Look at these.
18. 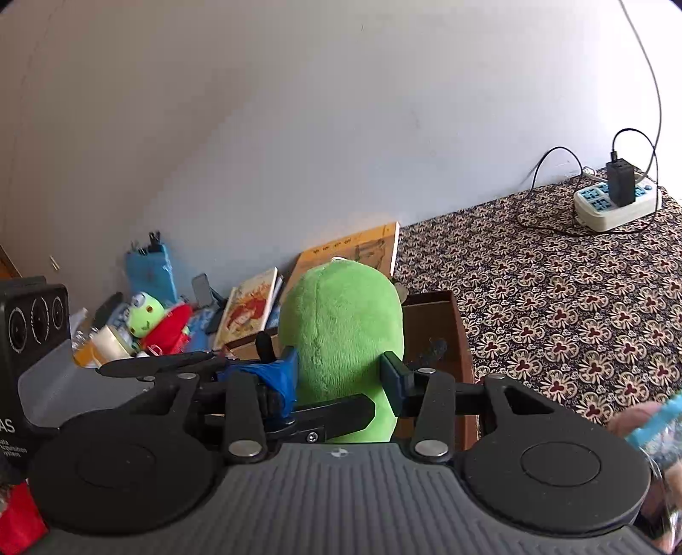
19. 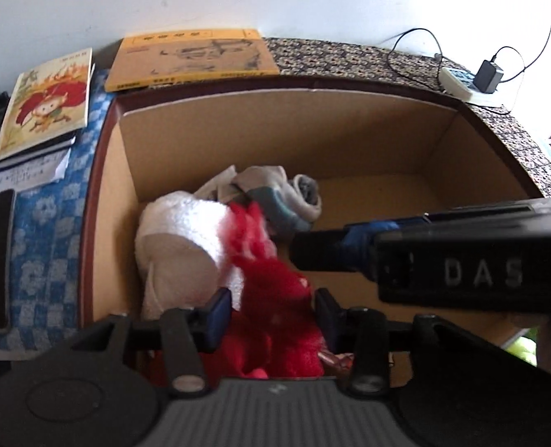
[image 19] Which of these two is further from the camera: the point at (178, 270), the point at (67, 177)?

the point at (67, 177)

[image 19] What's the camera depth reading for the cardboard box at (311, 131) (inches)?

10.1 inches

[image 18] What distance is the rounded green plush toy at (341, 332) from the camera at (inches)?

5.5 inches

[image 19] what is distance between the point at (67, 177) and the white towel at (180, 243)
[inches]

8.7 inches

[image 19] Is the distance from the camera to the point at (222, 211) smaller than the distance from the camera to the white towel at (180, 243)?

nope

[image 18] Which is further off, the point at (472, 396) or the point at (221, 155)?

the point at (221, 155)

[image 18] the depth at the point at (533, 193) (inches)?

21.5 inches

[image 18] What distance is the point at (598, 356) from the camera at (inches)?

10.1 inches

